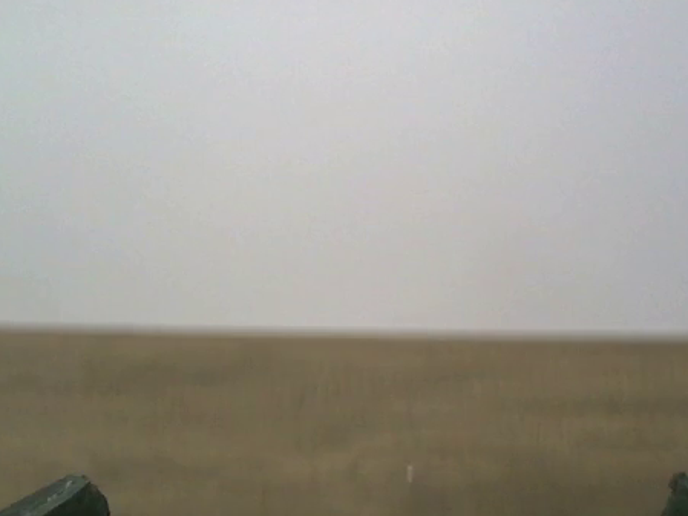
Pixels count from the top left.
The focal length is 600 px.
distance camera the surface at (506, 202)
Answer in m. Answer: approx. 0.46 metres
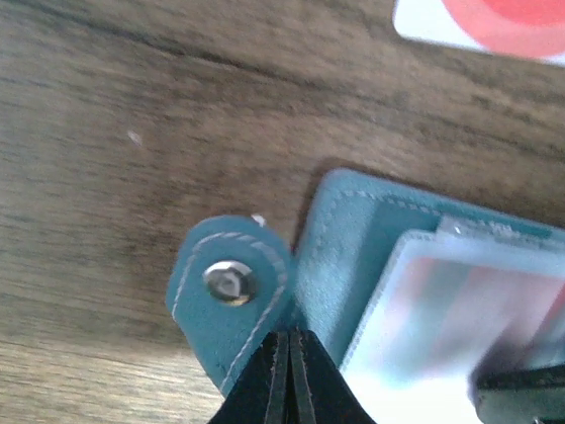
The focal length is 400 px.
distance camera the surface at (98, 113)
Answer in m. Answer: approx. 0.07 metres
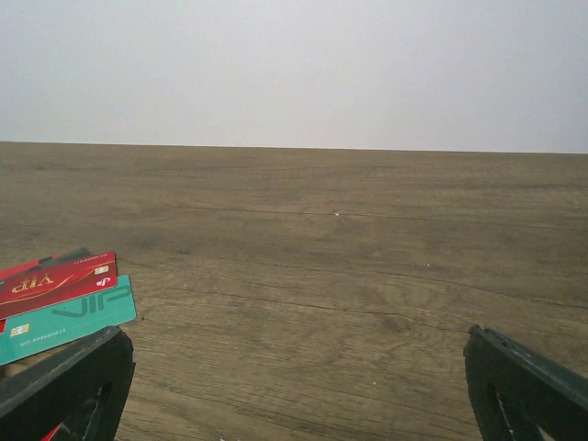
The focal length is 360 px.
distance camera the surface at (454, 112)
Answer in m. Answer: approx. 0.44 metres
